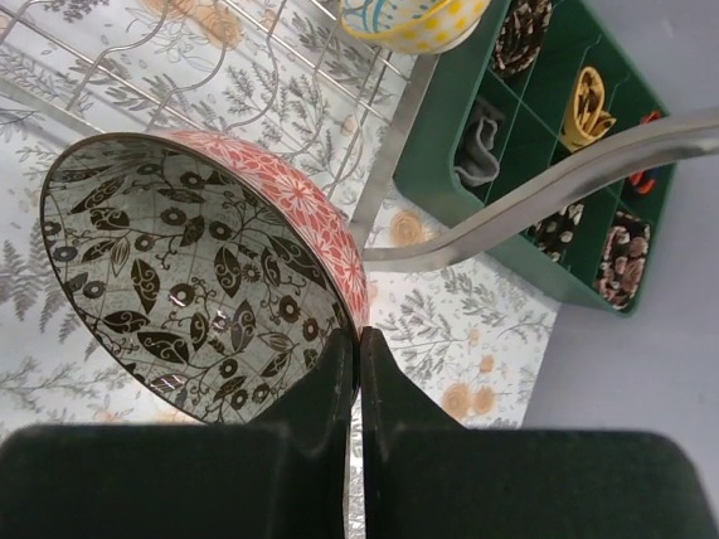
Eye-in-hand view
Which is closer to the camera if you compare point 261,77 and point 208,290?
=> point 208,290
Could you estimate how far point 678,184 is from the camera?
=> 0.580 m
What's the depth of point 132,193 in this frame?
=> 0.173 m
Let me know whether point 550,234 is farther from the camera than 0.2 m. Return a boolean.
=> true
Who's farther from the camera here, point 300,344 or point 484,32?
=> point 484,32
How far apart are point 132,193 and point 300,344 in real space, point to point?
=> 0.081 m
